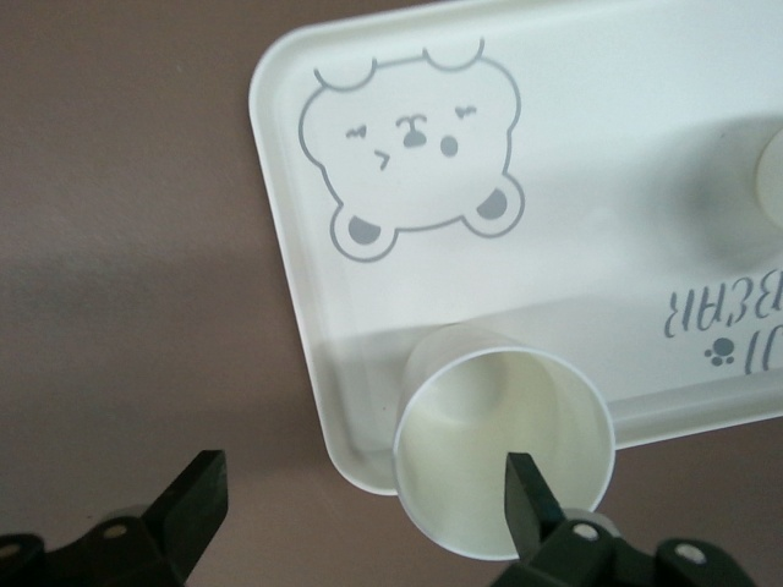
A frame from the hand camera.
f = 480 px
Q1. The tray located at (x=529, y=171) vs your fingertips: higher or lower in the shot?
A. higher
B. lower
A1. A

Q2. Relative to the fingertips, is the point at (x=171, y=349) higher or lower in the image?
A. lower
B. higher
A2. B

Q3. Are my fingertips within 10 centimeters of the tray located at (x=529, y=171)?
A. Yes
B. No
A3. B

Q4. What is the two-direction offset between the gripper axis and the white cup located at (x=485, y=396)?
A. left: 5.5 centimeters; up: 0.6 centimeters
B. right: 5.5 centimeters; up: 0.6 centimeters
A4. B

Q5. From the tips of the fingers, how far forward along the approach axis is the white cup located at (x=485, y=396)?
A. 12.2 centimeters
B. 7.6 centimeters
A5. B

